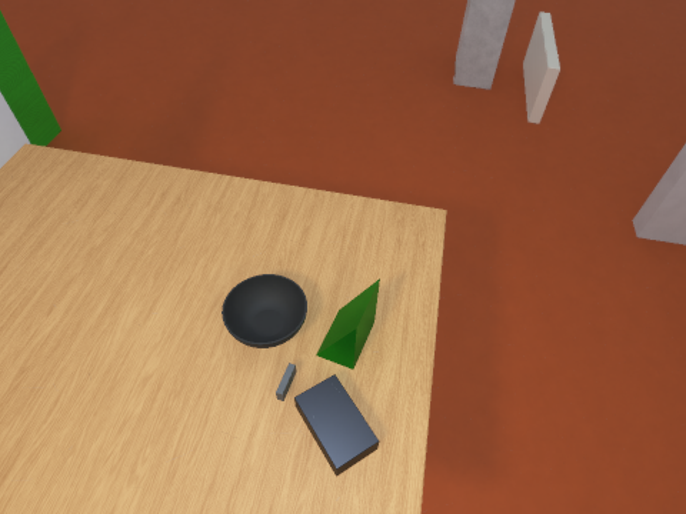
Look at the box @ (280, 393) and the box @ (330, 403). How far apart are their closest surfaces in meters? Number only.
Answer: 0.02
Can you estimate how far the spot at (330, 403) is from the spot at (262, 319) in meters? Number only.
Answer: 0.21
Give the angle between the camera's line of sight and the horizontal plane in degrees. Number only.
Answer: 50
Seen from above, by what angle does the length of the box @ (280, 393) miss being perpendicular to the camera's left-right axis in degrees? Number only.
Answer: 17
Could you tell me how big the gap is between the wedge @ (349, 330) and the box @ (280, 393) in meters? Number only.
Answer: 0.04
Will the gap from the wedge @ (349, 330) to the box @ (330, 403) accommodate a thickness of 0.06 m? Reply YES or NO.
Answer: NO
